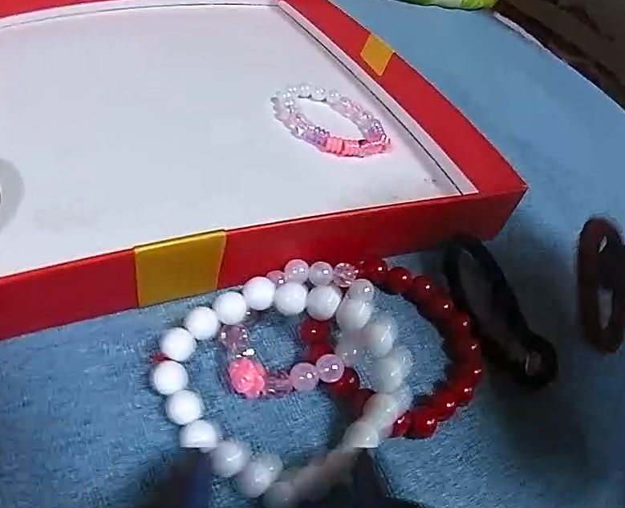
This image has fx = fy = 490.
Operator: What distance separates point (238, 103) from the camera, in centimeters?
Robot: Roughly 22.8 centimeters
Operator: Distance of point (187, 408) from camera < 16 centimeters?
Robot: Yep
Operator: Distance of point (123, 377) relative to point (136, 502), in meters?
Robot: Roughly 0.036 meters
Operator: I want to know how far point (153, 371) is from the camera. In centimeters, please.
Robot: Roughly 13.0 centimeters
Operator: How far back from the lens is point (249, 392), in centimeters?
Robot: Roughly 13.1 centimeters
